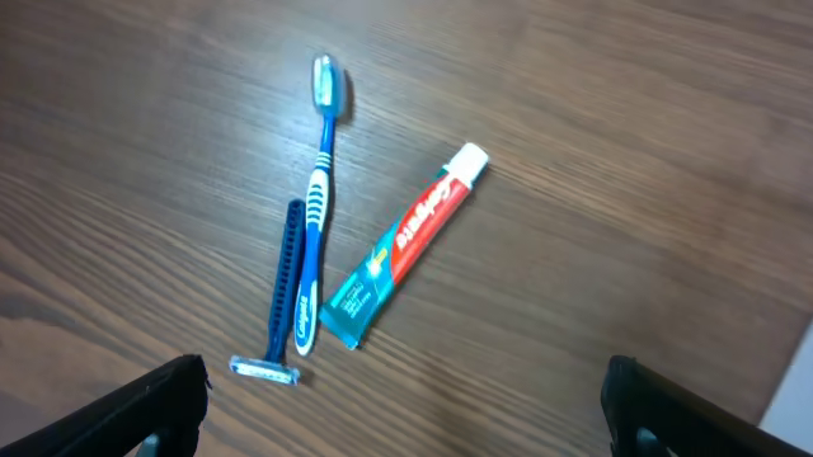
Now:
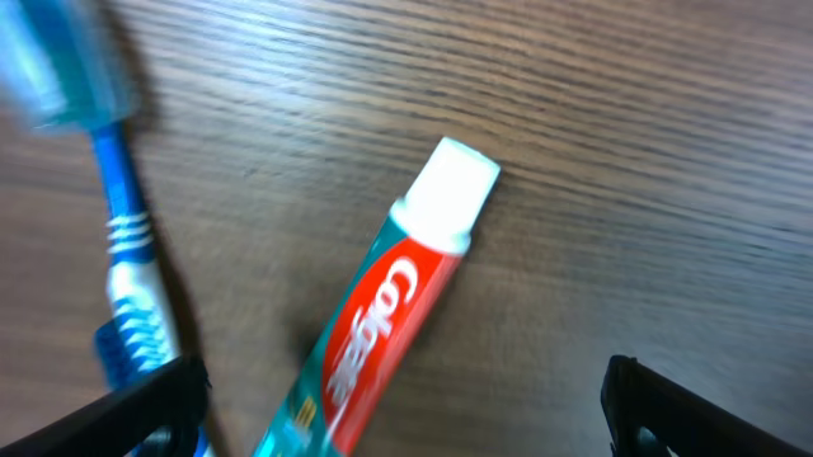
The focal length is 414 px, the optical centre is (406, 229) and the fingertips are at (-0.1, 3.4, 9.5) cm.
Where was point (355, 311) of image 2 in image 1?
[420, 203]
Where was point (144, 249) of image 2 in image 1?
[327, 168]
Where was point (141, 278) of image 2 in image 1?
[323, 179]
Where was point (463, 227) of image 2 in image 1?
[471, 179]
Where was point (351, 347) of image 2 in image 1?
[414, 219]
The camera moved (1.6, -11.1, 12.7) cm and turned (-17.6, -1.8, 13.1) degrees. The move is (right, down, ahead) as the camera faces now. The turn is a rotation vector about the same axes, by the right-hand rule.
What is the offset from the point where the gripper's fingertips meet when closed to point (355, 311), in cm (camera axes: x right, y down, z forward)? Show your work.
Match in image 1: (420, 203)
Lens distortion: small
Corrected for the turn = (420, 203) rotated by (17.6, 1.8, -13.1) degrees = (412, 65)
Disparity in y = 65 - 311 = -246 px
Pixels from centre = 65 - 229 = -164 px
Depth = (focal length · move down - pixels from centre · move ahead) / disparity = (414 · (-11.1) - (-164) · 12.7) / (-246) = (-4595.4 - (-2082.8)) / (-246) = -2512.6 / (-246) = 10.2 cm
Right of the camera = (x - centre x) · depth / focal length = (355 - 406) · 10.2 / 414 = -1.3 cm
Down from the camera = (y - centre y) · depth / focal length = (311 - 229) · 10.2 / 414 = 2.0 cm
Offset = (right, down, depth) - fingertips = (-1.3, 2.0, 10.2) - (-0.1, 3.4, 9.5) = (-1.2, -1.4, 0.7) cm
Between the fingers? maybe
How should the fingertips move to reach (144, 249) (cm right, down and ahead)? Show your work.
Match in image 1: (327, 168)
Lens distortion: small
Corrected for the turn = (327, 168) rotated by (17.6, 1.8, -13.1) degrees = (306, 50)
Disparity in y = 50 - 249 = -199 px
Pixels from centre = 50 - 229 = -179 px
Depth = (focal length · move down - pixels from centre · move ahead) / disparity = (414 · (-11.1) - (-179) · 12.7) / (-199) = (-4595.4 - (-2273.3)) / (-199) = -2322.1 / (-199) = 11.7 cm
Right of the camera = (x - centre x) · depth / focal length = (144 - 406) · 11.7 / 414 = -7.4 cm
Down from the camera = (y - centre y) · depth / focal length = (249 - 229) · 11.7 / 414 = 0.6 cm
Offset = (right, down, depth) - fingertips = (-7.4, 0.6, 11.7) - (-0.1, 3.4, 9.5) = (-7.3, -2.8, 2.2) cm
Between the fingers? no
